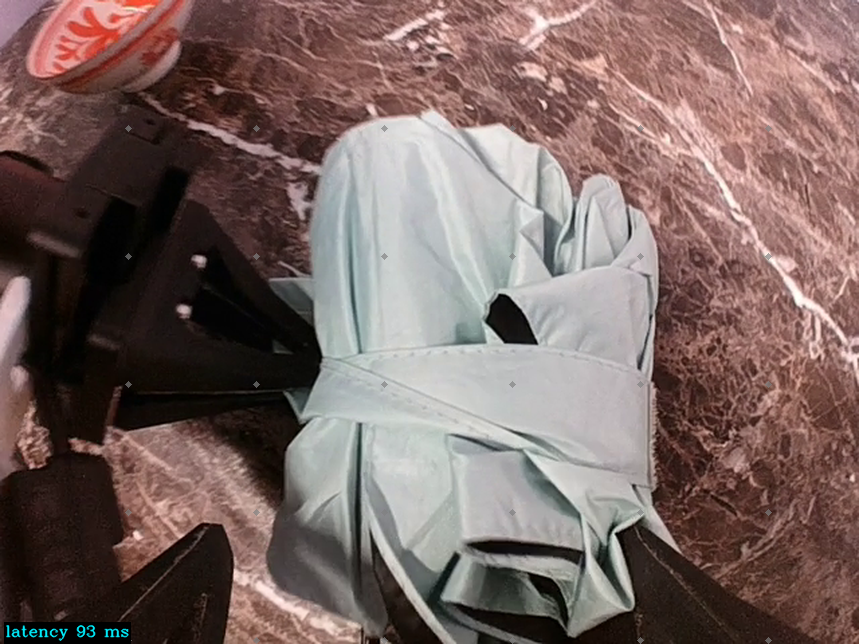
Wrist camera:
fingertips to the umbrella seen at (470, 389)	right 1.2 cm, then up 2.9 cm, then forward 2.4 cm
